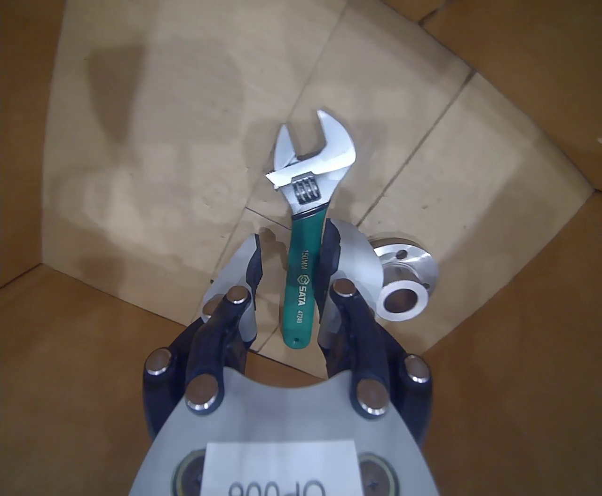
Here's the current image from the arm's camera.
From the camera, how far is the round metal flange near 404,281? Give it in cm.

12.7 cm

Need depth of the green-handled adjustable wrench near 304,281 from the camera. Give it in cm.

12.7 cm

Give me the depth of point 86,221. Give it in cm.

13.7 cm

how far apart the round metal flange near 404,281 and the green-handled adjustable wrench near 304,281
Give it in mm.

57 mm

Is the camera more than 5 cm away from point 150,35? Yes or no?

yes

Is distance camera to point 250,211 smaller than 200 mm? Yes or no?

yes

